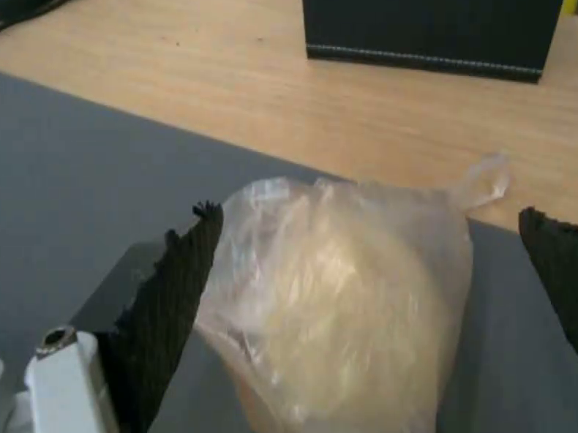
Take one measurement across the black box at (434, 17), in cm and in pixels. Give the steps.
True span: about 19.4 cm
Edges: (303, 17), (558, 17)
Span in pixels = 558 - 303 = 255 px
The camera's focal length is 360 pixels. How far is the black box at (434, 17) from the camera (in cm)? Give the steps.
Distance = focal length * true span / span in pixels = 360 * 19.4 / 255 = 27.4 cm
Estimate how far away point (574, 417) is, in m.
0.14
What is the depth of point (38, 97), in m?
0.30
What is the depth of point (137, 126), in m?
0.27
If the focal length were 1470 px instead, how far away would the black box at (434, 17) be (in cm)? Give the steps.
Distance = focal length * true span / span in pixels = 1470 * 19.4 / 255 = 111.8 cm
